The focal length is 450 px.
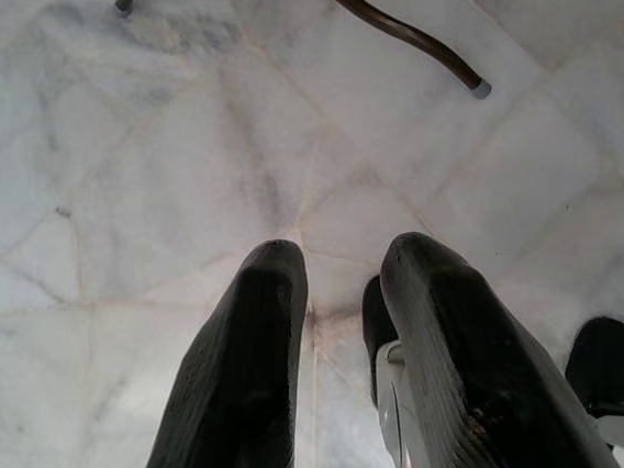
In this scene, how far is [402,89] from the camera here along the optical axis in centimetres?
71.4

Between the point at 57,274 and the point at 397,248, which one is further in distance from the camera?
the point at 57,274

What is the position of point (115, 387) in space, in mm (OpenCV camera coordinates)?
(-319, 249, 734)

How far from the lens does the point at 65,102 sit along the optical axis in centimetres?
81.5

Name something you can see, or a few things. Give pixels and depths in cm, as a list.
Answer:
- marble floor (179, 169): 75.9 cm

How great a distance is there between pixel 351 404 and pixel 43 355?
20.48 inches

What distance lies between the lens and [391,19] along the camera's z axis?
1.926 ft

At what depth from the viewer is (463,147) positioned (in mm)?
689

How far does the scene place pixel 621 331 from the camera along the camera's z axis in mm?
629

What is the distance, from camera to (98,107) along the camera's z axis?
800mm

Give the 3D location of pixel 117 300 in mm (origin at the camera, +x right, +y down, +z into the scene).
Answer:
(-325, 110, 750)

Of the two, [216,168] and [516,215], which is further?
[216,168]

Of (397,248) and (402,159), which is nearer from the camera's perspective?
(397,248)

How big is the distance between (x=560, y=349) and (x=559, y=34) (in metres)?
0.48

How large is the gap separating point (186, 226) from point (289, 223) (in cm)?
17.5

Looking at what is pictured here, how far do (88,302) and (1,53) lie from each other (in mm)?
527

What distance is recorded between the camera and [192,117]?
76.7 cm

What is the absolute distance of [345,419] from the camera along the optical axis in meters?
0.68
